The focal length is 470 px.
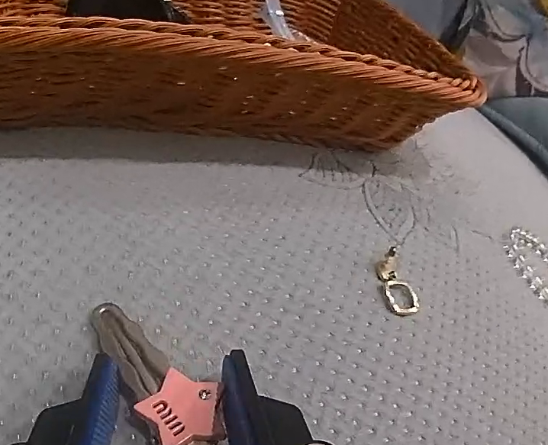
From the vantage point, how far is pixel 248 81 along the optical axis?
0.631ft

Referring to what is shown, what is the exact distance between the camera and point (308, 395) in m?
0.136

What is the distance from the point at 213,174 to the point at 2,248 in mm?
94

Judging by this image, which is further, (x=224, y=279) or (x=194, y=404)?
(x=224, y=279)

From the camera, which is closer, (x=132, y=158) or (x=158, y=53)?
(x=158, y=53)

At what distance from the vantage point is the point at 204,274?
0.158 m

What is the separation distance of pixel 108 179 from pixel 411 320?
131mm

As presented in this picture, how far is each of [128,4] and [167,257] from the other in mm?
109

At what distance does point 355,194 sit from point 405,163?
0.065m

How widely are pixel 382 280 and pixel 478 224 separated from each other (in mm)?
102

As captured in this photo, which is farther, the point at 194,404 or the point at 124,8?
the point at 124,8

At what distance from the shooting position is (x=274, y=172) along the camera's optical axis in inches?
8.51

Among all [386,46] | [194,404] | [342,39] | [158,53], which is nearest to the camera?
[194,404]

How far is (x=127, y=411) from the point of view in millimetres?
113

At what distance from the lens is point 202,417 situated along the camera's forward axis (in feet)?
0.361

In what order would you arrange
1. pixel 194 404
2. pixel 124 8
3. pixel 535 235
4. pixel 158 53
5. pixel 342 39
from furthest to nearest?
pixel 342 39, pixel 535 235, pixel 124 8, pixel 158 53, pixel 194 404

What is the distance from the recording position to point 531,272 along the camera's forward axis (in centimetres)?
23.8

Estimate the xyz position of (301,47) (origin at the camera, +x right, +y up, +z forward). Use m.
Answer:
(0.013, 0.070, 0.182)

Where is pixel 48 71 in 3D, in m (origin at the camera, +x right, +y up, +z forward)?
(-0.083, 0.060, 0.158)

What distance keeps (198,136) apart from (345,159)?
0.264ft

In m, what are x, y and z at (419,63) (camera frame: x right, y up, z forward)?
(0.095, 0.099, 0.277)

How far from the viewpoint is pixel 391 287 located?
184 millimetres

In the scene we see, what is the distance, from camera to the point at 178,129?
8.45 inches
